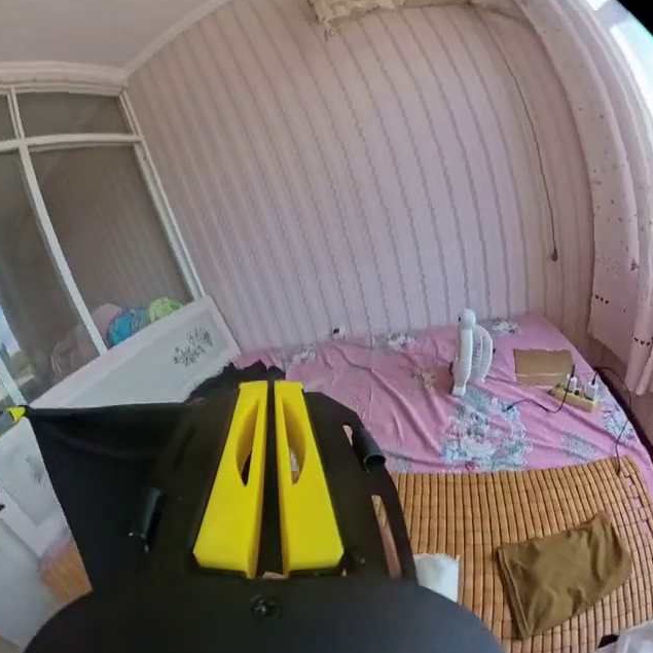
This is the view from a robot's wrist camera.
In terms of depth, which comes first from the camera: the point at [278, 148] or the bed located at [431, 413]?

bed located at [431, 413]

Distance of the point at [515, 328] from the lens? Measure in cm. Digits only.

164.7

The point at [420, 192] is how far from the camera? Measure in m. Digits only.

1.729

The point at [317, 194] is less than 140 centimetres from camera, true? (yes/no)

no

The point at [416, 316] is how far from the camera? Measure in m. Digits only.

2.039

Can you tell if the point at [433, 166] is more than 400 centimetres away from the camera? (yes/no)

no

